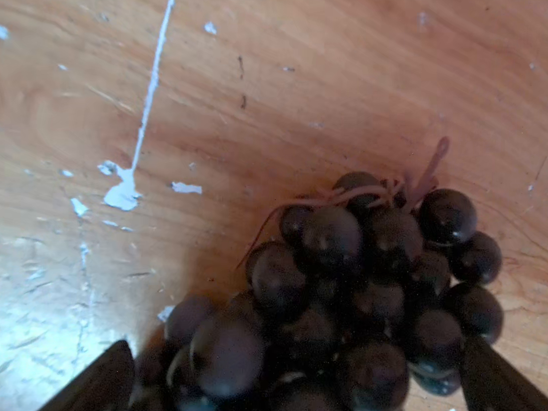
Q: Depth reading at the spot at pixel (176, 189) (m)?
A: The depth is 0.122 m.
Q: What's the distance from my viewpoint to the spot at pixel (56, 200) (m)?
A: It's about 0.116 m away.
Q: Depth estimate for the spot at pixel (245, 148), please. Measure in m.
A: Approximately 0.123 m.
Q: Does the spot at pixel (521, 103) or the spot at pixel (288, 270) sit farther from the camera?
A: Farther: the spot at pixel (521, 103)
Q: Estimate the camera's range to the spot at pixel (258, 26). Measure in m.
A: Somewhere near 0.116 m.
